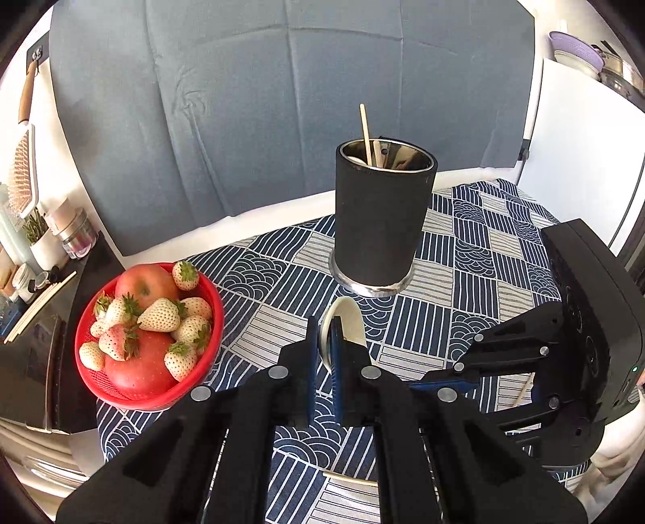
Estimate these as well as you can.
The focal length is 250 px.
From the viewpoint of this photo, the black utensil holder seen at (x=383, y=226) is 23.7cm away.
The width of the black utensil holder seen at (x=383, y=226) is 9.6cm.
